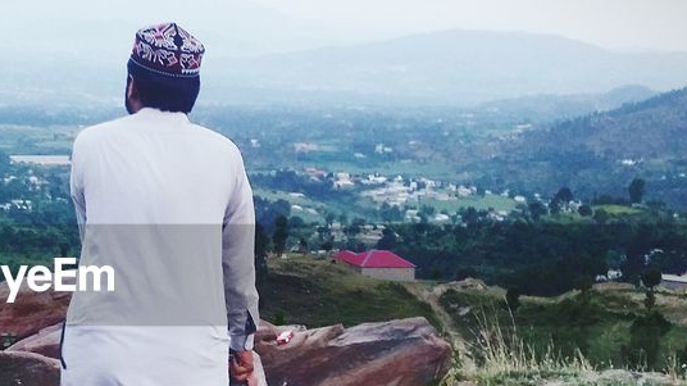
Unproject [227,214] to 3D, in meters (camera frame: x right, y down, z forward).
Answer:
(-0.45, 0.08, 3.95)

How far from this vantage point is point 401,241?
47.0m

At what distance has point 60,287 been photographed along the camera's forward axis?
9.69 meters

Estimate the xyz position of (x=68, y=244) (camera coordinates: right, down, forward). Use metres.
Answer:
(-11.00, 2.02, 40.18)

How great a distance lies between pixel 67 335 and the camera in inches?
145

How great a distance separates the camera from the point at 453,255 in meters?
43.6

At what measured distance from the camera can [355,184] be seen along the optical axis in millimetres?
74788

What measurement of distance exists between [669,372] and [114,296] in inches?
361

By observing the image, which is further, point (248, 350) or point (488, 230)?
point (488, 230)

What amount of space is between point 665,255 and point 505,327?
2255cm

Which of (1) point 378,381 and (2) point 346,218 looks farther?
(2) point 346,218

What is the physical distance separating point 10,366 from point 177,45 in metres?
4.34

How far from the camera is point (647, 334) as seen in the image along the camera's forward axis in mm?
16736

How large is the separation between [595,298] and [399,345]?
17.6 meters

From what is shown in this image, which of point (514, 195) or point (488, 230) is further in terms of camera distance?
point (514, 195)

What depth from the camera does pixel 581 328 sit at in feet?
65.6

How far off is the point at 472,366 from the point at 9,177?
62743 mm

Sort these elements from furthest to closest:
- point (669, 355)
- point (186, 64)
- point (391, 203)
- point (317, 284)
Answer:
point (391, 203) → point (317, 284) → point (669, 355) → point (186, 64)

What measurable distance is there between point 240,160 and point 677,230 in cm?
4802

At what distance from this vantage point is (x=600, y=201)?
62224 millimetres

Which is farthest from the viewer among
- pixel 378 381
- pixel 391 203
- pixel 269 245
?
pixel 391 203

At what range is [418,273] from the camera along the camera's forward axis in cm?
4041

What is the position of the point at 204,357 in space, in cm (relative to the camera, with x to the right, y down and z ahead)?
(-51, 61, 374)
